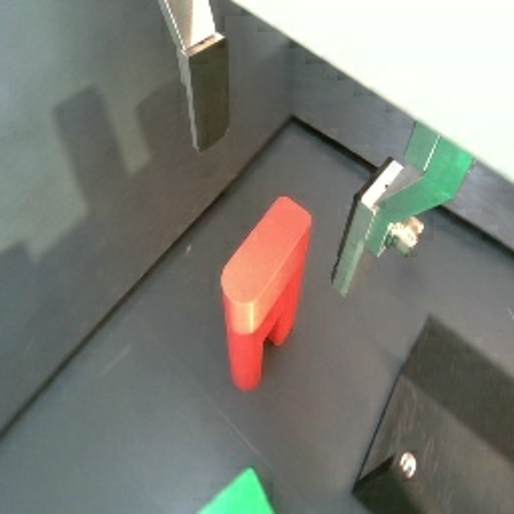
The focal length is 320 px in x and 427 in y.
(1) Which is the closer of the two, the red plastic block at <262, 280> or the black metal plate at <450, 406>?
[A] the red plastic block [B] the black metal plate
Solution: [A]
